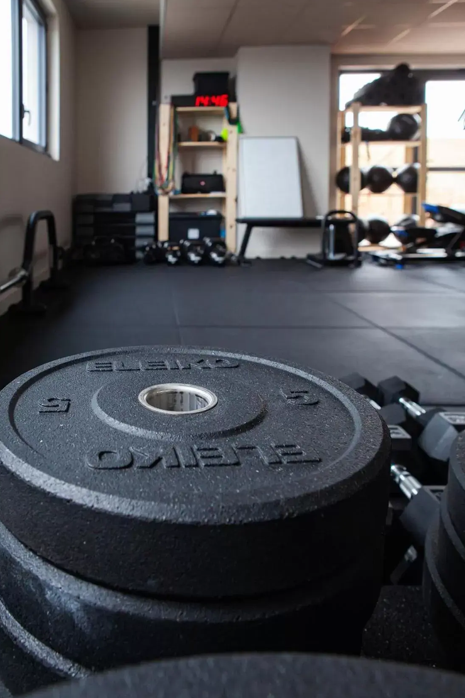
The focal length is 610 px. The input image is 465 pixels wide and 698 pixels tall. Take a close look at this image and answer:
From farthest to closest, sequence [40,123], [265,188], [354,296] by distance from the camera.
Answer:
1. [265,188]
2. [40,123]
3. [354,296]

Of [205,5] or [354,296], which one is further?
[205,5]

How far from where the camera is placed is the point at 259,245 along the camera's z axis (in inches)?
286

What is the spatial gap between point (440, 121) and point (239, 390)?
805cm

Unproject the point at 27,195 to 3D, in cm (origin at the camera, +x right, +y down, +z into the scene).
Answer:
(-136, -102, 405)

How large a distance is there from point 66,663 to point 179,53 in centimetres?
745

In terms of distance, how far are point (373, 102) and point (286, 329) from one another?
4.98m

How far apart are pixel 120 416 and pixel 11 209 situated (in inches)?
127

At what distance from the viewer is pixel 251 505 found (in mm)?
451

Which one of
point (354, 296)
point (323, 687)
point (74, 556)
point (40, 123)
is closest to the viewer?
point (323, 687)

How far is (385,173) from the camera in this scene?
23.5ft

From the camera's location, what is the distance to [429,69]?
299 inches

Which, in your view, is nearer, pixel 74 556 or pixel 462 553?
pixel 74 556

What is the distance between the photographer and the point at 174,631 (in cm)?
45

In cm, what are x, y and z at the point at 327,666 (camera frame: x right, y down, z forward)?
(4, 15, 29)

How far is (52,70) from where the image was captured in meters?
5.62

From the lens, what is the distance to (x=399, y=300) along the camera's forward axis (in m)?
3.79

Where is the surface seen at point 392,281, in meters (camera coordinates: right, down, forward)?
(1.28, -0.54, 4.86)

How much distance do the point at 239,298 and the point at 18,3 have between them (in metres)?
2.47

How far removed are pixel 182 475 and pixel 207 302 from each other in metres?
3.13

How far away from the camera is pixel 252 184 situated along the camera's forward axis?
22.5ft

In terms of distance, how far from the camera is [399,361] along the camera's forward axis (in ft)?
7.29

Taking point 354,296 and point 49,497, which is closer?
point 49,497
